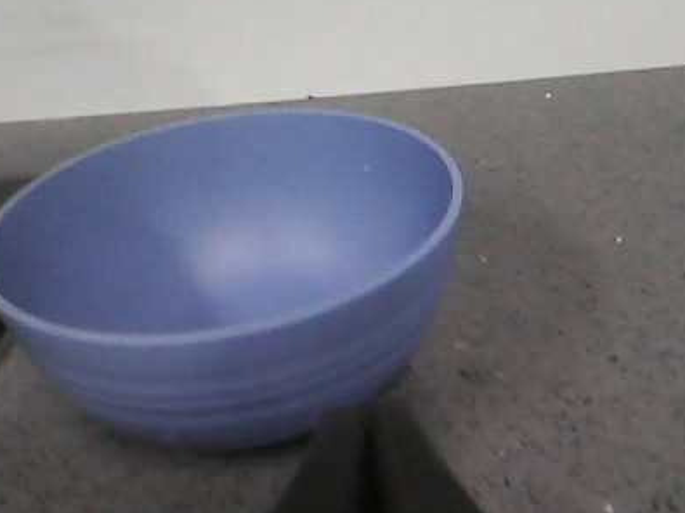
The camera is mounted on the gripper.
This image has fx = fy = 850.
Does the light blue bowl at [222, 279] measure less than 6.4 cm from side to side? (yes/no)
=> no
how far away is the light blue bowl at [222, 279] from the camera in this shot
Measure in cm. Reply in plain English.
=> Along the camera's viewing axis, the light blue bowl at [222, 279] is 32.3 cm out.
